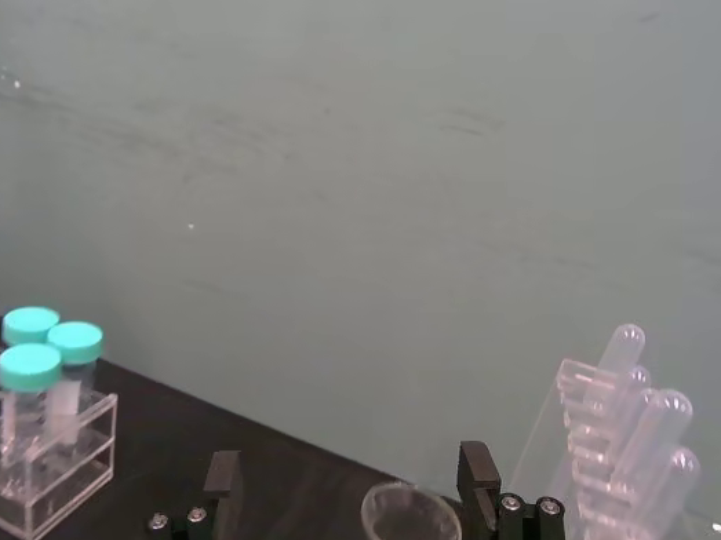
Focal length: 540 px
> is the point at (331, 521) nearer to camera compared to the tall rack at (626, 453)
No
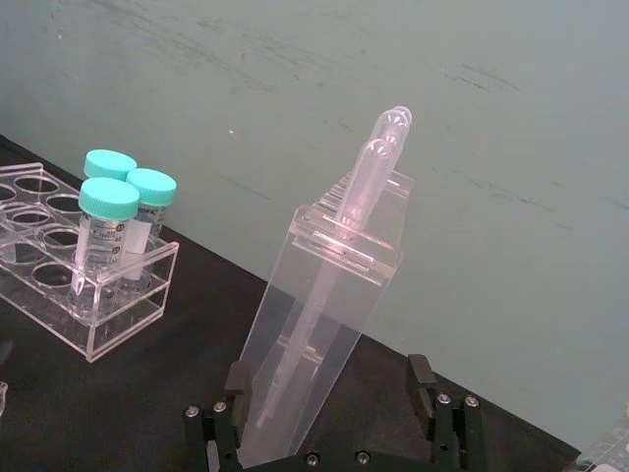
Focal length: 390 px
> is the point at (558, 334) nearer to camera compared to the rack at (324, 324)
No
